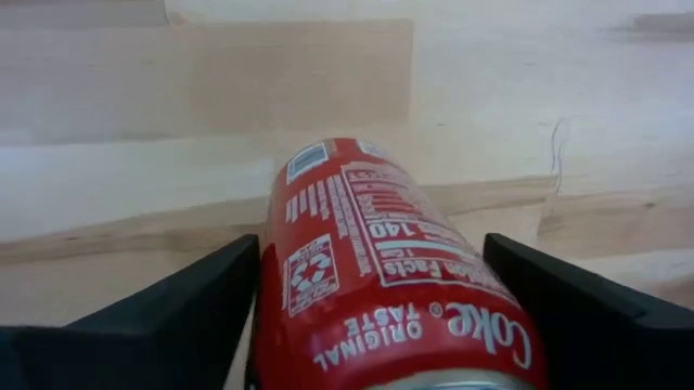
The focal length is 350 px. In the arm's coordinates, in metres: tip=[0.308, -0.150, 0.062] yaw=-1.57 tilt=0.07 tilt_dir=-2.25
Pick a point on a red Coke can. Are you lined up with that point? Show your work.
Red Coke can: pixel (378, 270)
Spot straight below the gripper: (361, 176)
Offset right in the image ~ -0.007 m (measured parallel to the ground, though from here the point appears right of the landing spot)
Offset up in the image ~ 0.021 m (measured parallel to the ground, though from here the point appears below the landing spot)
Image right, in the arm's axes = (cos(yaw), sin(yaw)) = (cos(-1.57), sin(-1.57)) = (0.001, -1.000)
Image up, in the arm's axes = (-sin(yaw), cos(yaw)) = (1.000, 0.001)
Move = offset right * image right + offset up * image up = -0.007 * (0.001, -1.000) + 0.021 * (1.000, 0.001) = (0.021, 0.007) m
New position = tip + move = (0.308, -0.150) + (0.021, 0.007) = (0.329, -0.143) m
Distance to move = sqrt(0.021**2 + 0.007**2) = 0.022 m
Lined up (within 0.02 m)? 0.022 >= 0.02, so no
